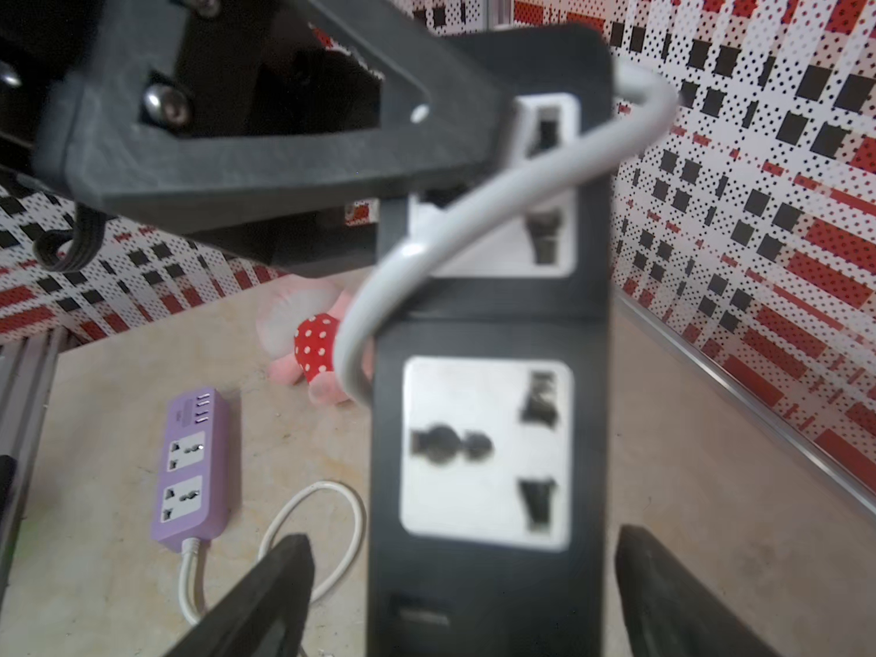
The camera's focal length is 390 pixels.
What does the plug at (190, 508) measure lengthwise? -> 15.4 centimeters
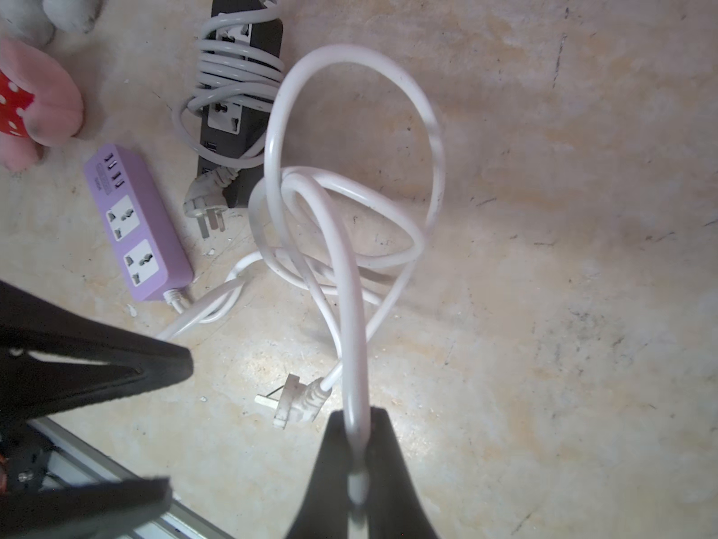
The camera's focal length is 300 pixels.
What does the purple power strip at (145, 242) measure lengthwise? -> 16.6 centimeters
